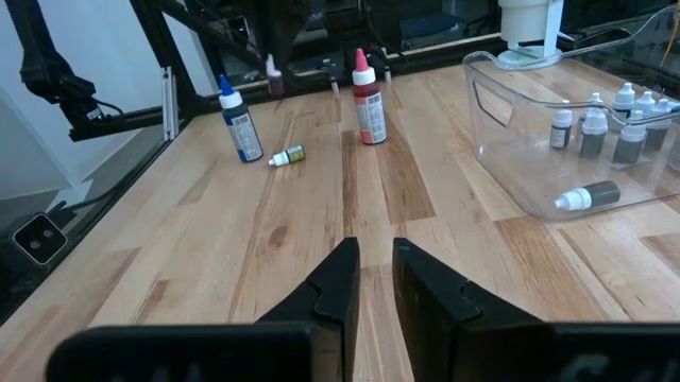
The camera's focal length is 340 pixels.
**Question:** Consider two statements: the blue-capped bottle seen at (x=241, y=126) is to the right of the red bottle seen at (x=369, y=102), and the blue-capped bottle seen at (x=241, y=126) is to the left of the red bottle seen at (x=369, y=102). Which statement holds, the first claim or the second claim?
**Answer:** the second claim

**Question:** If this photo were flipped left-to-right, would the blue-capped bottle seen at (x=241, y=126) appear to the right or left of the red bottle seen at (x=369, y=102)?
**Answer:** right

